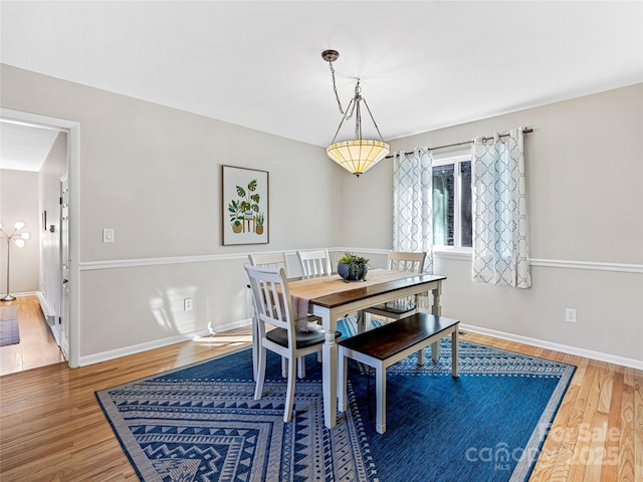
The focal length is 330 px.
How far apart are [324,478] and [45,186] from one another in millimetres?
5972

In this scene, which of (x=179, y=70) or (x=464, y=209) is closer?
(x=179, y=70)

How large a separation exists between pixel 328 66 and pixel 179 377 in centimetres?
278

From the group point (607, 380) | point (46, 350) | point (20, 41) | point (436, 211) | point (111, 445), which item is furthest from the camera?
point (436, 211)

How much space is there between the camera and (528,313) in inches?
137

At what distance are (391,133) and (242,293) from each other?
2861 mm

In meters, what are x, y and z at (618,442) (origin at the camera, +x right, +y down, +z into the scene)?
(1.72, 1.17, 1.91)

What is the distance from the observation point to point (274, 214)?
4.43m

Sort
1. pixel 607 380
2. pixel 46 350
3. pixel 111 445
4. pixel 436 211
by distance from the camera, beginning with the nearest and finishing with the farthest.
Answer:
pixel 111 445 < pixel 607 380 < pixel 46 350 < pixel 436 211

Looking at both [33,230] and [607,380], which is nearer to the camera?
[607,380]

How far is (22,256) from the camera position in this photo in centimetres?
625

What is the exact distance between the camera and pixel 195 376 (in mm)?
2748

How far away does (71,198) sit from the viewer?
287 cm

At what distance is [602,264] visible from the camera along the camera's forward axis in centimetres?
304

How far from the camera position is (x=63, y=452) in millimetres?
1815

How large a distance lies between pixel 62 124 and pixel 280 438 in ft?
9.93

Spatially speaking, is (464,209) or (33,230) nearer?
(464,209)

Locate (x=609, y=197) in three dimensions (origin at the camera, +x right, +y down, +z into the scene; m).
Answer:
(2.61, -0.40, 2.99)

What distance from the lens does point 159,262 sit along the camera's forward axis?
338cm

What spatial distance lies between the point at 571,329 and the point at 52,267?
19.9 ft

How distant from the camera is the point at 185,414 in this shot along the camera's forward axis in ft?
7.22

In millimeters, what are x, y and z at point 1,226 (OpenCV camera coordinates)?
(-5759, -262, 5934)

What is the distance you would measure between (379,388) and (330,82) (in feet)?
8.05
